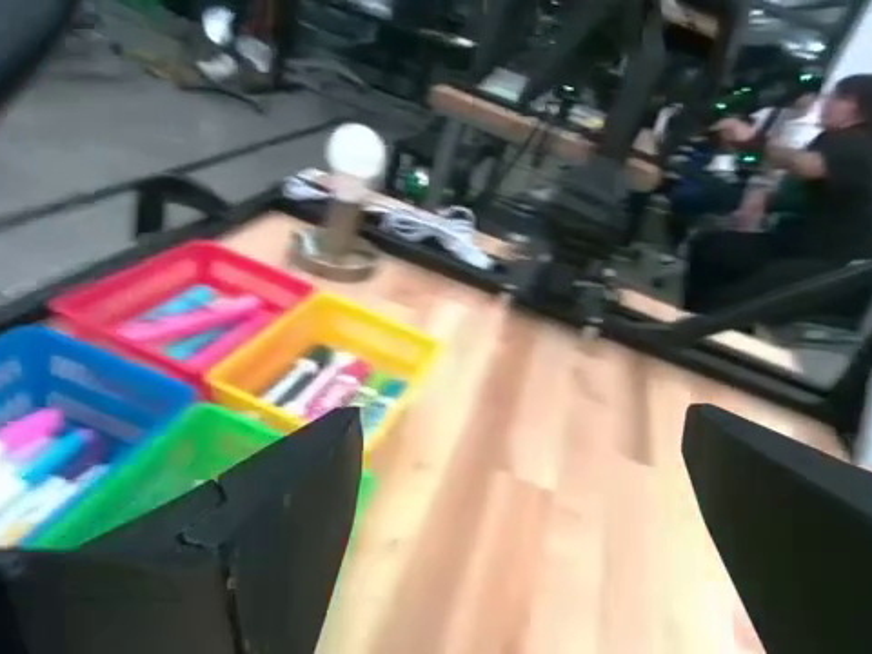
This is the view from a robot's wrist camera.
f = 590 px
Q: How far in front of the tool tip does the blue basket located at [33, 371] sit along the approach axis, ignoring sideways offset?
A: 22.7 centimetres
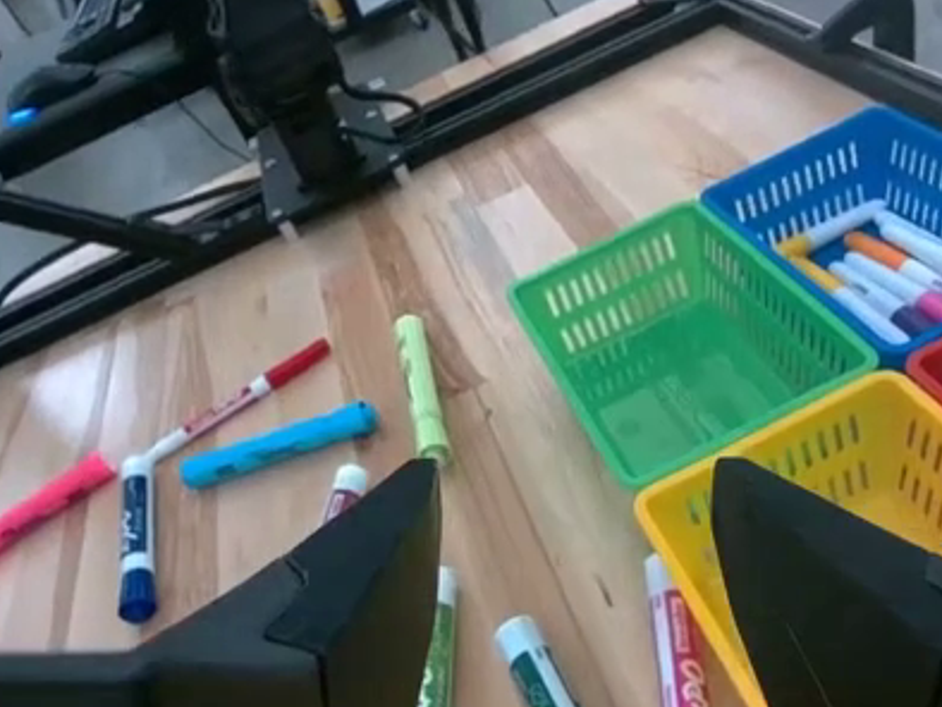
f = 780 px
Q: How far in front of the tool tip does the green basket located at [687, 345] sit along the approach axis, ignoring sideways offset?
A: 29.4 centimetres
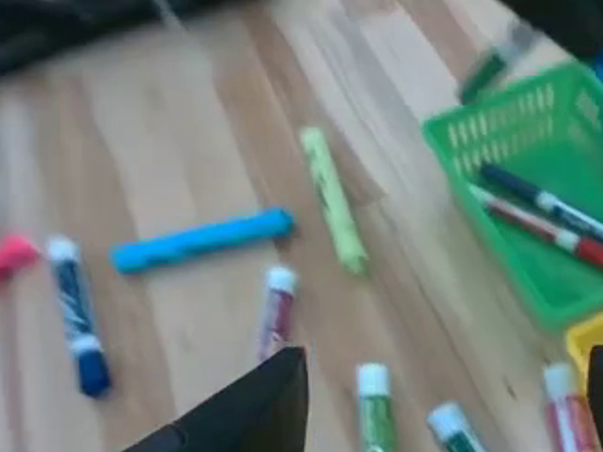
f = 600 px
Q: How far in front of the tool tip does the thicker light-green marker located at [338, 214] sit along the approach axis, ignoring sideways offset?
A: 28.0 centimetres
